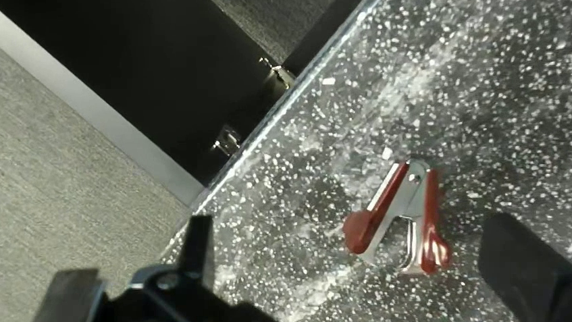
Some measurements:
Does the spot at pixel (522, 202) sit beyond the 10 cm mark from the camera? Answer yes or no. Yes
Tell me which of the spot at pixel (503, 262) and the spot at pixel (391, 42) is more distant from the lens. The spot at pixel (391, 42)
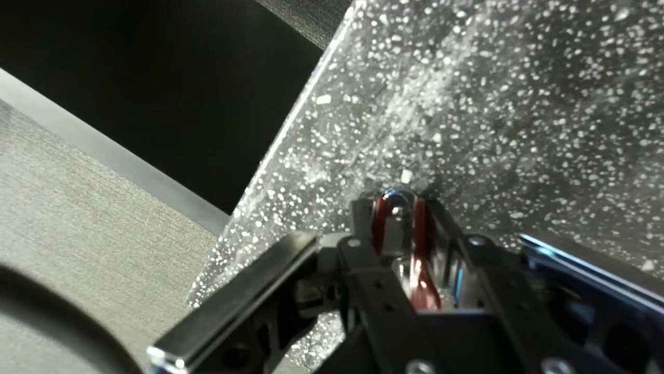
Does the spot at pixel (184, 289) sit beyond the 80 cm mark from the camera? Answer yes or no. Yes
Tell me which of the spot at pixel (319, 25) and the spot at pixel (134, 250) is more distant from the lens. The spot at pixel (134, 250)
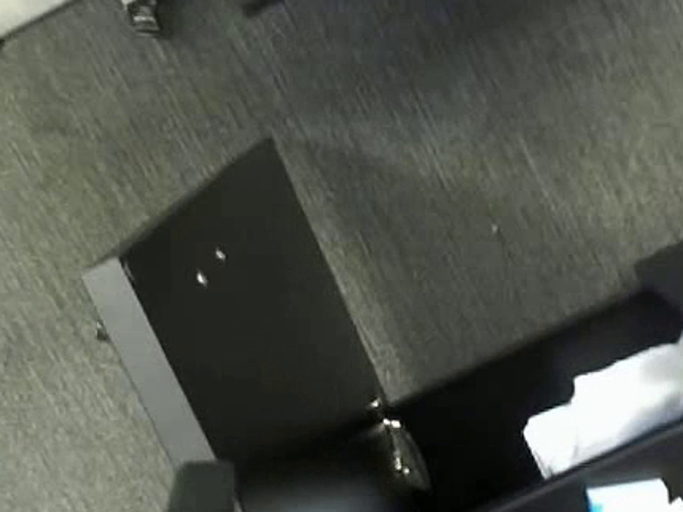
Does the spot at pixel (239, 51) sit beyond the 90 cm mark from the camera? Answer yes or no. Yes
